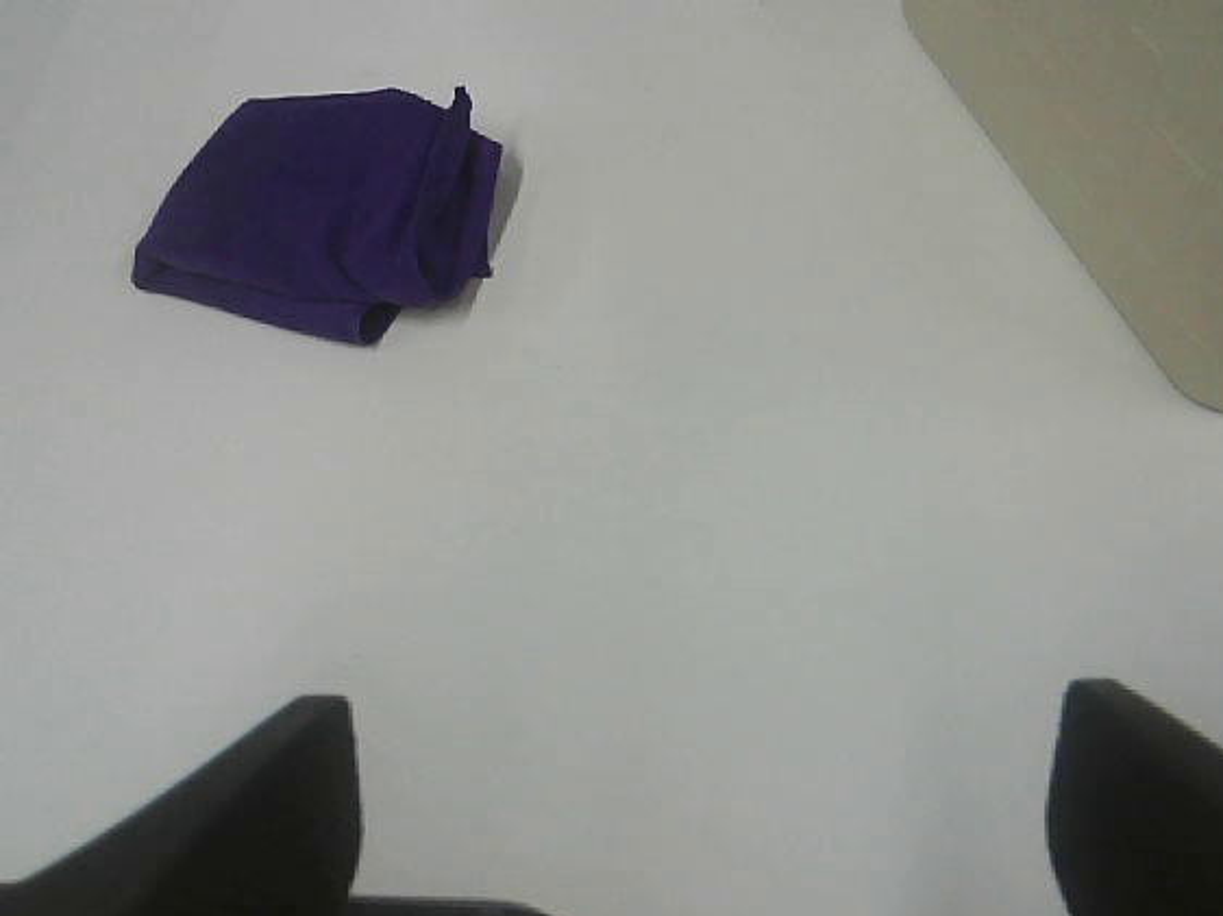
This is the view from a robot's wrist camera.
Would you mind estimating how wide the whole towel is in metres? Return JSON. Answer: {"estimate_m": 0.183}
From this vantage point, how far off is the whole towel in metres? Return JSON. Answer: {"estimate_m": 0.555}
